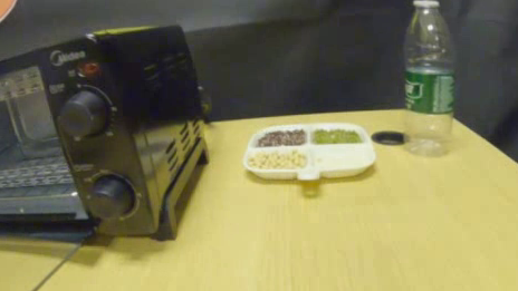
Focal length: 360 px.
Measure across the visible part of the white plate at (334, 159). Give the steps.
Physical size ≈ 15.9 cm
Edge pixels: (244, 153), (374, 149)
Size in pixels = sqrt((374 - 244)^2 + (153 - 149)^2) = 130 px
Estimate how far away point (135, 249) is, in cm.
31.3
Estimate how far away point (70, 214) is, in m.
0.305
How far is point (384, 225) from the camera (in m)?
0.295
